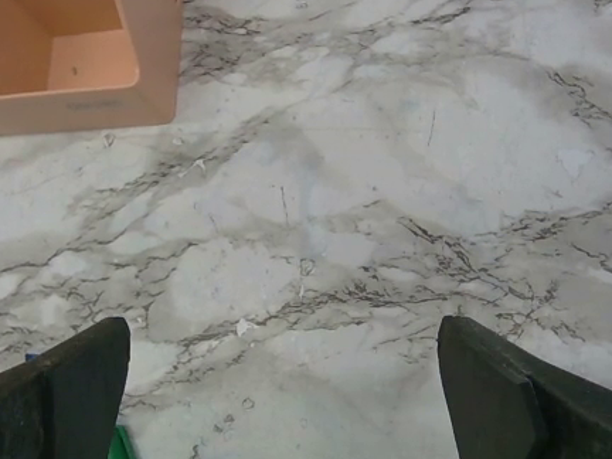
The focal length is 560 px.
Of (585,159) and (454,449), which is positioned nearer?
(454,449)

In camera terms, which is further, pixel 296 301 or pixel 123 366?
pixel 296 301

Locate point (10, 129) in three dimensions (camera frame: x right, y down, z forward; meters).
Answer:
(-0.168, -0.057, 0.319)

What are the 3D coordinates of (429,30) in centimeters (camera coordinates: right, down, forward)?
(6.5, -10.3, 29.5)

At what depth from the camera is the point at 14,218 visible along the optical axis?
0.32m

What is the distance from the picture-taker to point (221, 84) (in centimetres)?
31.1

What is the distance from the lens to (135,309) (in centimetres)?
28.8

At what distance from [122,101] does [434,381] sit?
205 mm

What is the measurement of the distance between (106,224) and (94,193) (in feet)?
0.07

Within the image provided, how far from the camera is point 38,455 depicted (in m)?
0.10

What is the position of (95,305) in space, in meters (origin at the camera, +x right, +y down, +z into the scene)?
(-0.111, 0.040, 0.292)

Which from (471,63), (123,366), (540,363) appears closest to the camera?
(540,363)

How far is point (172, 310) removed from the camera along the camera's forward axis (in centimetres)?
28.4

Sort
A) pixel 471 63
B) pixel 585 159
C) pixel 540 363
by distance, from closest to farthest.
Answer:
pixel 540 363 < pixel 585 159 < pixel 471 63

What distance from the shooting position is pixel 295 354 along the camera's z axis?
0.27 metres

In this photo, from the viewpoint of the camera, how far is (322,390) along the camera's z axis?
10.22 inches

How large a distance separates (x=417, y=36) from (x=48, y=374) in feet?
0.84

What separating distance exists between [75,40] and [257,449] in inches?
9.98

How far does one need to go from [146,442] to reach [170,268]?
87mm

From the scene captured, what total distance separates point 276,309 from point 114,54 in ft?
0.58

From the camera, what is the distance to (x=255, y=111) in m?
0.30

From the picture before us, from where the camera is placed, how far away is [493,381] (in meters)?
0.11

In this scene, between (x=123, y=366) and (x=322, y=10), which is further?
(x=322, y=10)
